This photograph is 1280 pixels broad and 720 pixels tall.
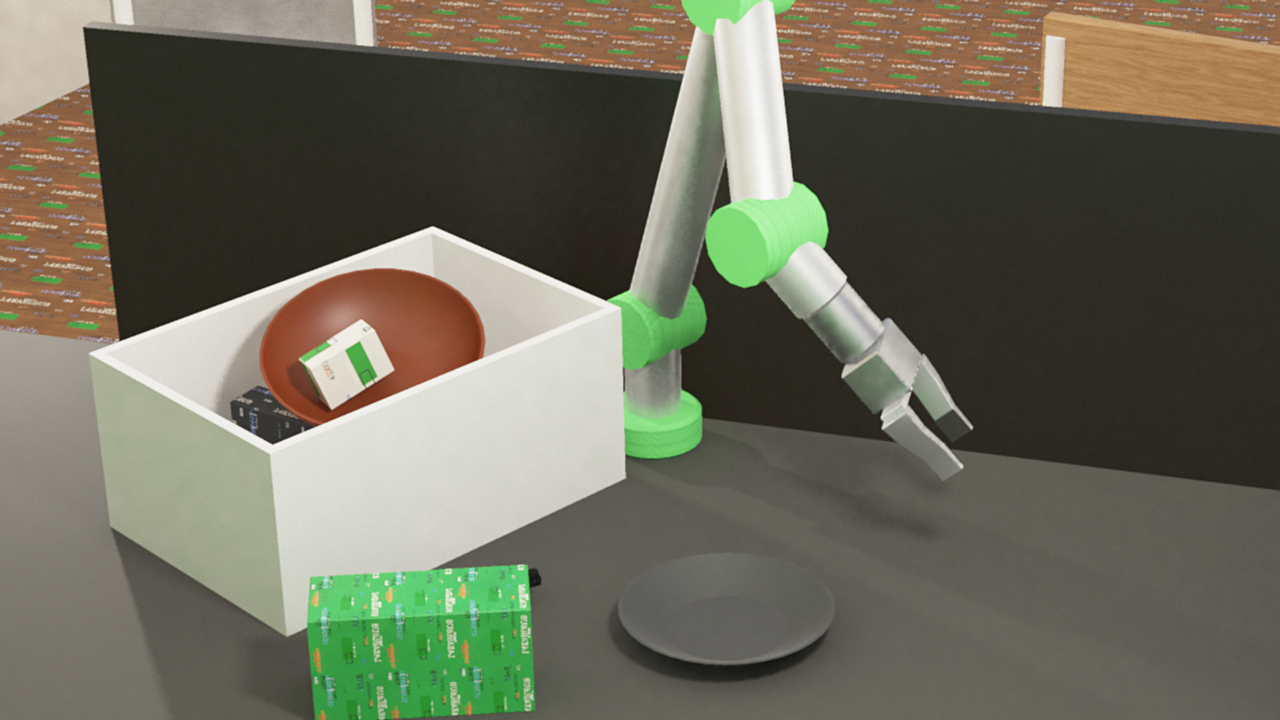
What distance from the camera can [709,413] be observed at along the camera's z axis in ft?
9.37

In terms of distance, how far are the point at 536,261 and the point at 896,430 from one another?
0.76 m

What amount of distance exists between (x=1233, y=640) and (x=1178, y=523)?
19.2 cm

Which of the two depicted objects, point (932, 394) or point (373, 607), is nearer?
point (373, 607)

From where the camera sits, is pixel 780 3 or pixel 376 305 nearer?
pixel 780 3

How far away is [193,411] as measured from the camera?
2.19m

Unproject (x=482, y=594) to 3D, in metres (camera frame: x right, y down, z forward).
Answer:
(-0.122, 0.181, 2.070)

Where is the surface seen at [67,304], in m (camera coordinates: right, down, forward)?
(-1.070, -0.104, 5.009)

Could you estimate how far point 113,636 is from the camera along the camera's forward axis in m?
2.20

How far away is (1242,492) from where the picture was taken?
7.810 feet

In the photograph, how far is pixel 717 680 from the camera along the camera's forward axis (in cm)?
212.4

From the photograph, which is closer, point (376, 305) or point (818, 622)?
point (818, 622)

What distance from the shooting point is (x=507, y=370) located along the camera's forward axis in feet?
7.47

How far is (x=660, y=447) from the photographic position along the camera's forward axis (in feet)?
8.03

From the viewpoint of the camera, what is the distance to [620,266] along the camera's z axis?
2.81 meters

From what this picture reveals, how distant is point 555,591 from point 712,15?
0.50 metres

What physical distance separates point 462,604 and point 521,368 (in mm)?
296
